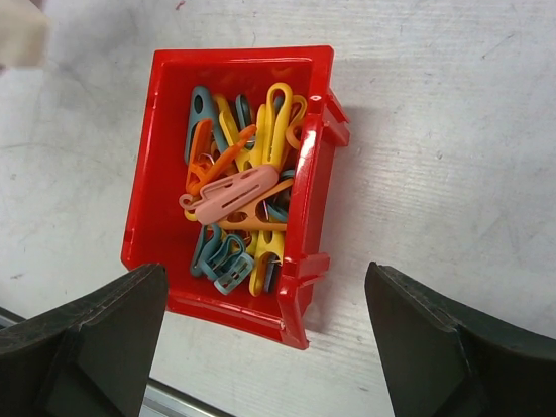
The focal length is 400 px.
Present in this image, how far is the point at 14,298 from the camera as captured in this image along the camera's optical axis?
400mm

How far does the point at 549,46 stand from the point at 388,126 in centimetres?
10.4

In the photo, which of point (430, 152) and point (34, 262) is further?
point (34, 262)

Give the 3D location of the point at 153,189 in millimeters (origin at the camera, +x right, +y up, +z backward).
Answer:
(-83, 13, -263)

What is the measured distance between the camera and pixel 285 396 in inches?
11.39

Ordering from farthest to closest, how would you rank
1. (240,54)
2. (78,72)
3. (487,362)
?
(78,72), (240,54), (487,362)

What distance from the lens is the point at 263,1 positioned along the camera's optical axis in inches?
12.67

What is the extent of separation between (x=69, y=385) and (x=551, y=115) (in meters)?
0.282

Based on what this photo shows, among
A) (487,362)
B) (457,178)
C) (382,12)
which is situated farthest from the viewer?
(382,12)

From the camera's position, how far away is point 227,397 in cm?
30.6

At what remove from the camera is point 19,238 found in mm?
404

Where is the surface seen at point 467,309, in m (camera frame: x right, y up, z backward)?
(0.046, -0.024, -0.096)

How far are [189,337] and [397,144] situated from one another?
22.0cm

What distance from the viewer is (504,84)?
25.5 centimetres

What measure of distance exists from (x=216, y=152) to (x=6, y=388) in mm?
235

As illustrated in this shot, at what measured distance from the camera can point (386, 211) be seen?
10.81 inches

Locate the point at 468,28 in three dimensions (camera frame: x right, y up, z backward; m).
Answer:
(0.125, 0.118, -0.265)

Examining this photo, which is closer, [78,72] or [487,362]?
[487,362]

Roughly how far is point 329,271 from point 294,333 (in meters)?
0.061

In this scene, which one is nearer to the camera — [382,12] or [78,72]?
[382,12]

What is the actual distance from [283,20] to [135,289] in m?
0.265

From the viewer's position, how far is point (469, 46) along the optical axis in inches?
10.40

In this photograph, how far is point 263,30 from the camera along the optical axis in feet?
1.049
